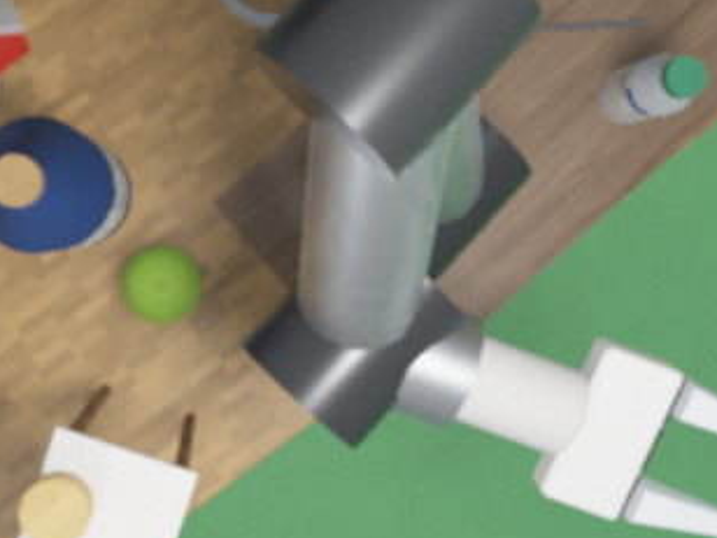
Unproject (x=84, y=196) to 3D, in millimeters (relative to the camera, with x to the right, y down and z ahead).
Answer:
(-170, -45, 760)

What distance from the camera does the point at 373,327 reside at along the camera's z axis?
0.712 meters

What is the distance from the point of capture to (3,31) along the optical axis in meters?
0.677

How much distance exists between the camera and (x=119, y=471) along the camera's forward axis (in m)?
0.762

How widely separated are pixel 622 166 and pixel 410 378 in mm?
387

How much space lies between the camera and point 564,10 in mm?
1041

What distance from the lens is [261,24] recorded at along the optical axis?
99.6 cm

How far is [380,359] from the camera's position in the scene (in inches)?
28.80

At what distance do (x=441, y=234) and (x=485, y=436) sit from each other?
0.999 m

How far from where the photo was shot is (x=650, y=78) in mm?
937

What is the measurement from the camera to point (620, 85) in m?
0.990

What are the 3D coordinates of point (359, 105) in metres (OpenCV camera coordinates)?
(0.001, -0.073, 0.554)
